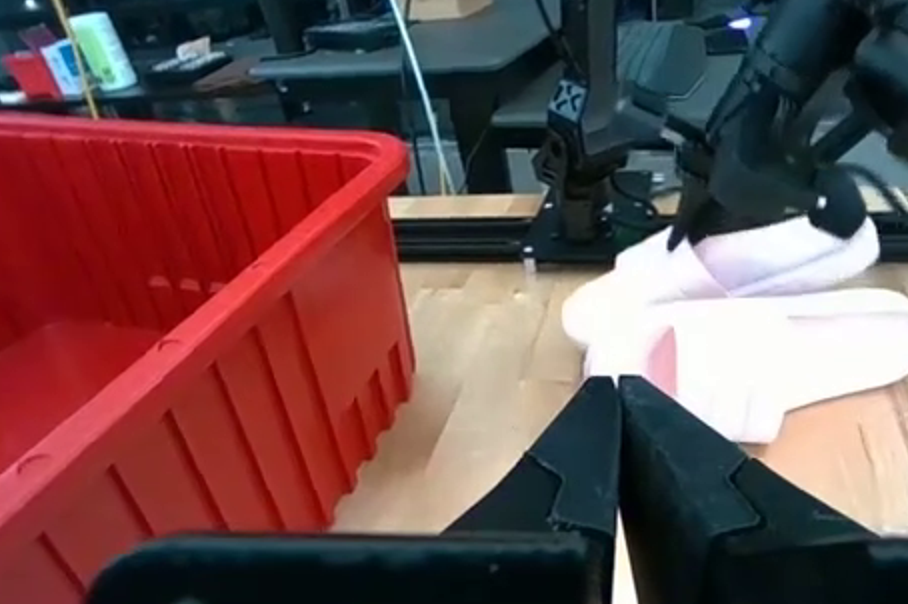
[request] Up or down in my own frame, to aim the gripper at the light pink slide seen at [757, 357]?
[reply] Down
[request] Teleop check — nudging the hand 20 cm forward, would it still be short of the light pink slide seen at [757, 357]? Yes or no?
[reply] Yes
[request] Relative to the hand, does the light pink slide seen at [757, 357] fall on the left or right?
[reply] Right
